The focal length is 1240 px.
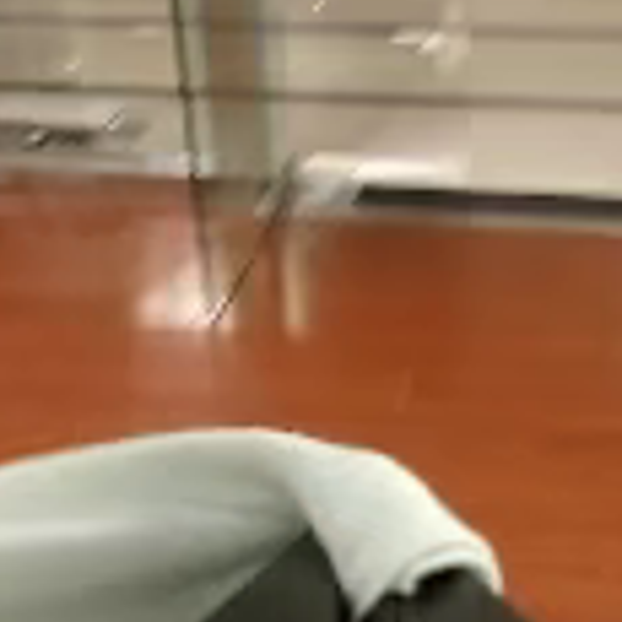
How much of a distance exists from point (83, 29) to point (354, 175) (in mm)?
305

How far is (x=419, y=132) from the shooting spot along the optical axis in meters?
1.231

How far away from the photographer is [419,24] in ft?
3.829

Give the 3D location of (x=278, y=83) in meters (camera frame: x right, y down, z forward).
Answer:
(-0.032, -0.226, 1.232)

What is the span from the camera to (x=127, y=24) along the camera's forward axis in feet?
3.981

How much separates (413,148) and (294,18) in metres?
0.175

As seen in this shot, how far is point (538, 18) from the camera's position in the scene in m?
1.138

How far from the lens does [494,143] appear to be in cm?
122.3

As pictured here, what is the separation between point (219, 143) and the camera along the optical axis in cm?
126.8

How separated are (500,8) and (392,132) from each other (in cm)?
16.8

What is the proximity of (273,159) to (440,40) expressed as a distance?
221 mm

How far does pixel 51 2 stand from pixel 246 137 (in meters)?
0.230

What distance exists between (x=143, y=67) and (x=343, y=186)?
0.234 meters

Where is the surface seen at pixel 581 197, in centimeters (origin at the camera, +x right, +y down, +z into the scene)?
(27.0, -11.4, 123.1)

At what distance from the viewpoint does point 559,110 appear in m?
1.187

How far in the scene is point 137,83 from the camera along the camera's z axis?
4.105 ft

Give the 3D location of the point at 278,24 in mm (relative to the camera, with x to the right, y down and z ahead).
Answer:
(-31, -277, 1197)

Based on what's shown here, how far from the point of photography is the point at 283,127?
1.255 m
